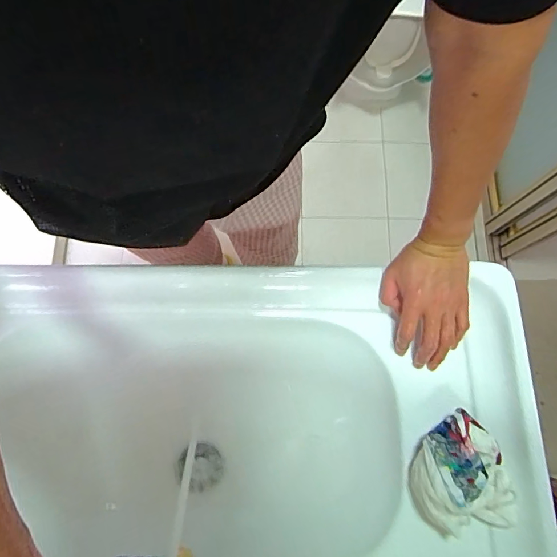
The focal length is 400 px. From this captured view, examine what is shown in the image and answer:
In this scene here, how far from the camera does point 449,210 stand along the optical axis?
0.408 meters

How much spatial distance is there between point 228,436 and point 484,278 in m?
0.423

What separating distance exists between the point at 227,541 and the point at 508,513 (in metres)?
0.348

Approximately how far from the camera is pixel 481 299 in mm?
500

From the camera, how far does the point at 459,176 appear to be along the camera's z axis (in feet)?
1.184

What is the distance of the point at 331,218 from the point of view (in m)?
1.430

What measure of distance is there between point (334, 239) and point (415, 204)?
0.295 metres

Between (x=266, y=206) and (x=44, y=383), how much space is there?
409 mm

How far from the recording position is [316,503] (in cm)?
52.8

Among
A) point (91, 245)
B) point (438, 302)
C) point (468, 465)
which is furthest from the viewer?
point (91, 245)

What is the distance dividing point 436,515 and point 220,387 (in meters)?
0.335

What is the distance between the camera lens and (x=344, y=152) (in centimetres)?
149.7

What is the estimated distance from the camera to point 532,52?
10.15 inches

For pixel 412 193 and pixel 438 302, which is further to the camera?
pixel 412 193

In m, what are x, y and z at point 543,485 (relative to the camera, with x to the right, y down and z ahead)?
(0.293, 0.229, 0.440)

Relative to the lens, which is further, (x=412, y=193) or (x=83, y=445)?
(x=412, y=193)

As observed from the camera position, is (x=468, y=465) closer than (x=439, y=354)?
Yes

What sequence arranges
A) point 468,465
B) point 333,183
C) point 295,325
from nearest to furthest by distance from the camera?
point 468,465, point 295,325, point 333,183

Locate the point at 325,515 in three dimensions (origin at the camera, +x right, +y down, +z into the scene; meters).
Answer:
(0.060, 0.308, 0.517)

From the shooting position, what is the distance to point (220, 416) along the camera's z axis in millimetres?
604

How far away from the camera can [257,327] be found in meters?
0.628

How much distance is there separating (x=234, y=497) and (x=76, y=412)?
0.818 feet

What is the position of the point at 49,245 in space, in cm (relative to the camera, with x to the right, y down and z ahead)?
(-72.4, -10.6, 126.0)
